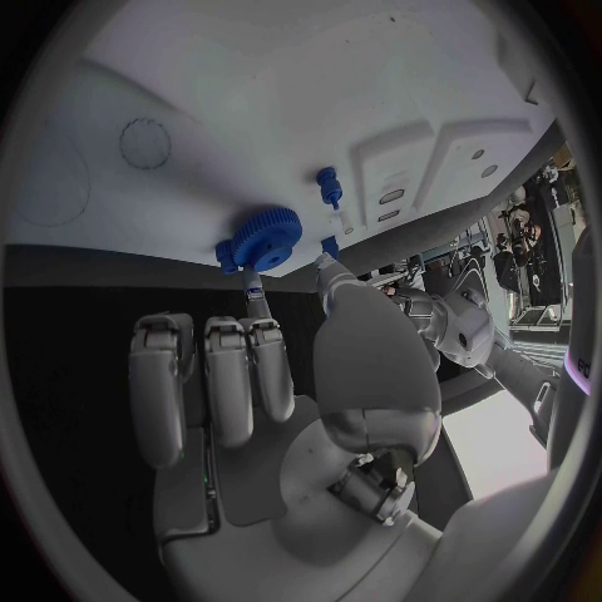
Question: how far away is the toothed blue plastic gear at (265, 237) from the camera in this shot
Answer: approx. 122 millimetres

Question: how far away is the spot at (307, 272) from the camera in this shot
Answer: approx. 340 millimetres

Question: how far away is the spot at (146, 265) from the camera in this shot
Answer: approx. 116 millimetres

Question: how far away is the spot at (413, 147) from the camera in this shot
Answer: approx. 71 millimetres

Question: how far away is the spot at (390, 183) from the camera in this shot
Answer: approx. 105 millimetres

Question: how far away is the spot at (300, 172) from the camera in this shot
Answer: approx. 91 millimetres

